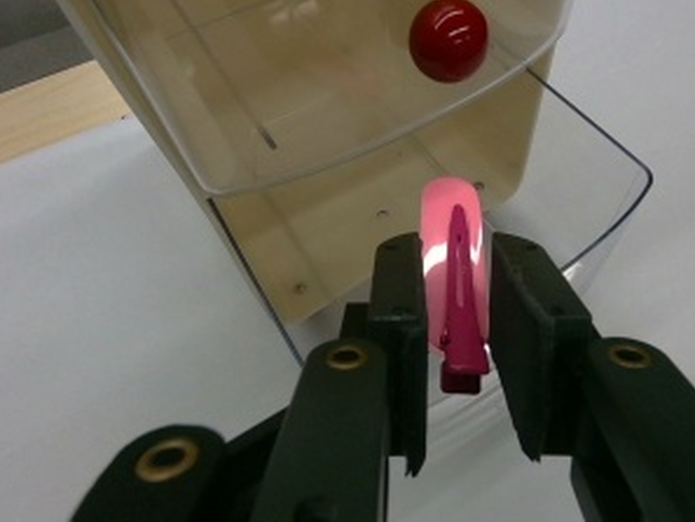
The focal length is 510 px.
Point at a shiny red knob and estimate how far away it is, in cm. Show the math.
Location: (445, 40)
Edge pixels: (410, 38), (487, 38)
Size in the image = 487 − 410 = 77 px
Real size ≈ 1.6 cm
Distance = focal length × real size ÷ size in the image = 510 × 1.6 ÷ 77 = 10.6 cm
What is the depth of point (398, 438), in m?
0.080
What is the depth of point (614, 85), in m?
0.313
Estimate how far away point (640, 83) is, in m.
0.314
